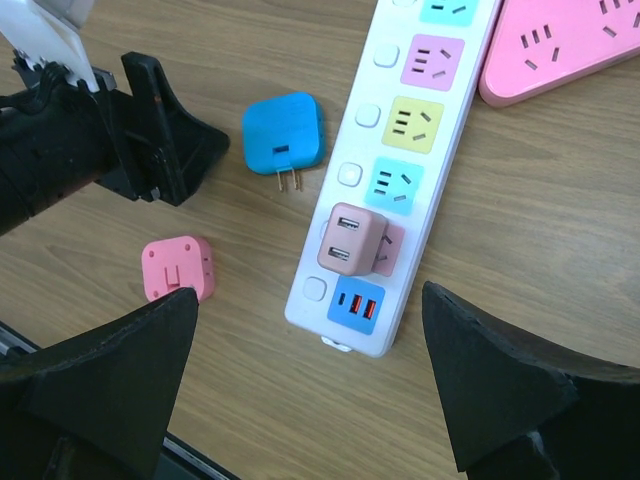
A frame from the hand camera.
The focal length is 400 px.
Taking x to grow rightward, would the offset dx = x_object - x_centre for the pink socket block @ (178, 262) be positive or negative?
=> negative
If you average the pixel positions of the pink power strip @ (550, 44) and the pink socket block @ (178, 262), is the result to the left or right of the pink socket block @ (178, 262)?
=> right
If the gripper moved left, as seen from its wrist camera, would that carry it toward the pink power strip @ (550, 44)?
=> no
